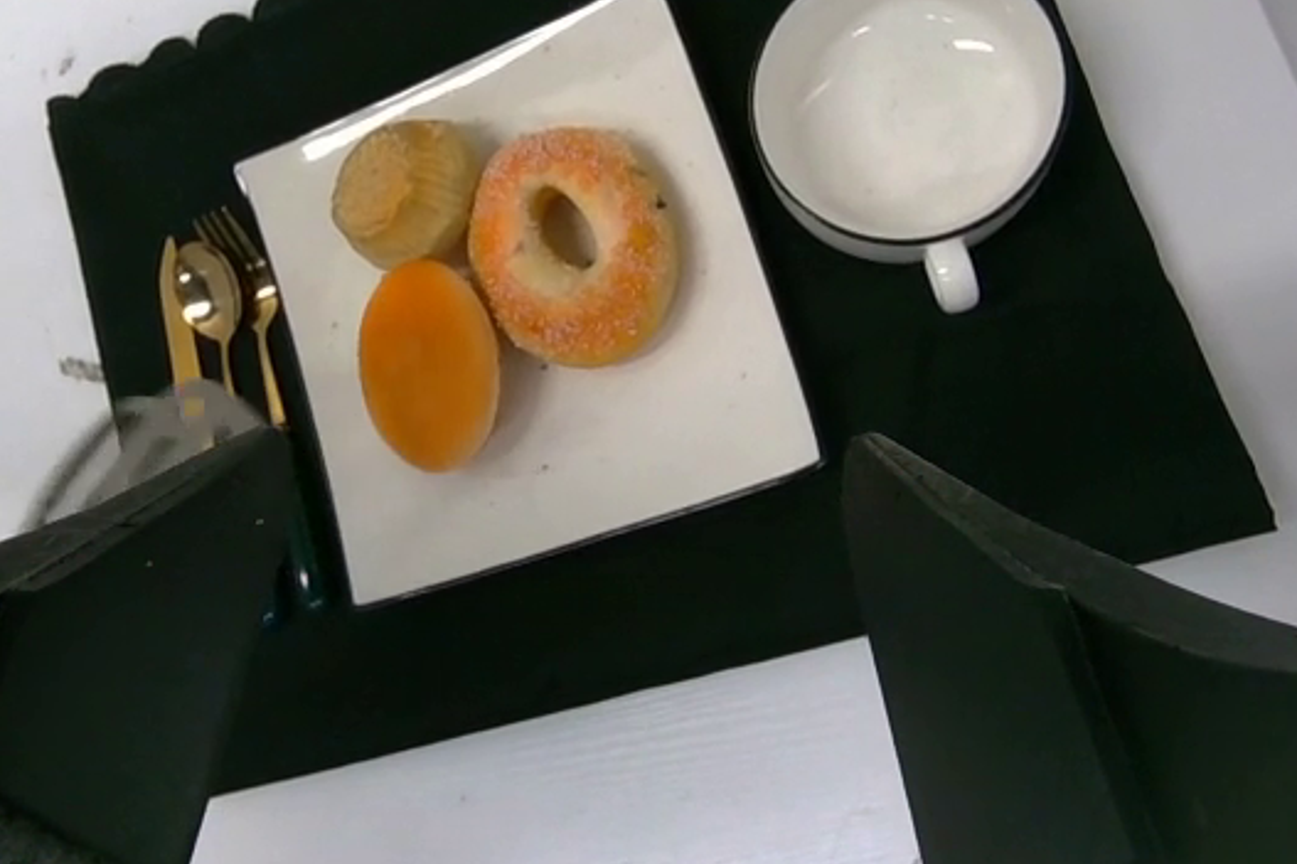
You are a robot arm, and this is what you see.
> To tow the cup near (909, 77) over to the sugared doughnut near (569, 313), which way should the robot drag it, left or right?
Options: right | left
left
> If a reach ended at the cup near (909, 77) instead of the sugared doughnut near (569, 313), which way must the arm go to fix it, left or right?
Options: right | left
left
